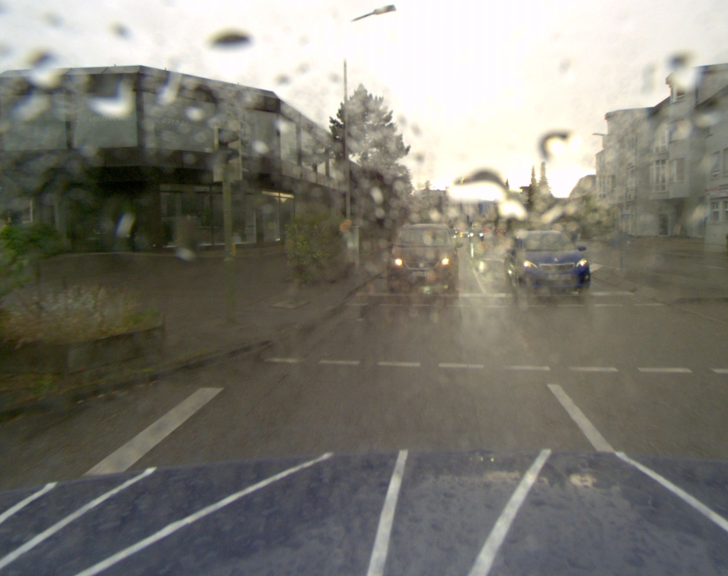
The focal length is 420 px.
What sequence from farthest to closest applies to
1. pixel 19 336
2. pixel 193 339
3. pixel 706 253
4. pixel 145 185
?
1. pixel 706 253
2. pixel 145 185
3. pixel 193 339
4. pixel 19 336

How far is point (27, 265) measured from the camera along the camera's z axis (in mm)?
4691

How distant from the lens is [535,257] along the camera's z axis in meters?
9.59

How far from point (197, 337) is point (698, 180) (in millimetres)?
33385

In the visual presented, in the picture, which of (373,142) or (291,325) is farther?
(373,142)

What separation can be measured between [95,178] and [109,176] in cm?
60

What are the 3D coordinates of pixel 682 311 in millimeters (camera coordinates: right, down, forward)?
(5782, 431, 7166)

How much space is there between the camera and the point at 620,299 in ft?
28.5

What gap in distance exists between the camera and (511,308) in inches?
343

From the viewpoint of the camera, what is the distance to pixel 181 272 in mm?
14591

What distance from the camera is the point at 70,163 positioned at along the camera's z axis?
1638cm

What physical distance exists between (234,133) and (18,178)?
15.1 metres

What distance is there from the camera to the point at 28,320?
5.00 meters

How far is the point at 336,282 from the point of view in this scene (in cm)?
1169

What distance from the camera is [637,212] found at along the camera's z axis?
33.1 meters

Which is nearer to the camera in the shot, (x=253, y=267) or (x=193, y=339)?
(x=193, y=339)

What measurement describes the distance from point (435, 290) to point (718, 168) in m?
26.6

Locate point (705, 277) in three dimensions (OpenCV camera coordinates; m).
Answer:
(10.27, -0.31, 11.70)

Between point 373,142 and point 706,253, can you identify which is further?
point 373,142

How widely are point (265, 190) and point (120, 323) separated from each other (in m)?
18.0

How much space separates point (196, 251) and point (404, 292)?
1228 centimetres

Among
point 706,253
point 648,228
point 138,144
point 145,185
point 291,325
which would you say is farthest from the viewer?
point 648,228

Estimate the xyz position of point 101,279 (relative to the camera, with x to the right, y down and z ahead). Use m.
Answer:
(-7.38, -0.32, 12.91)
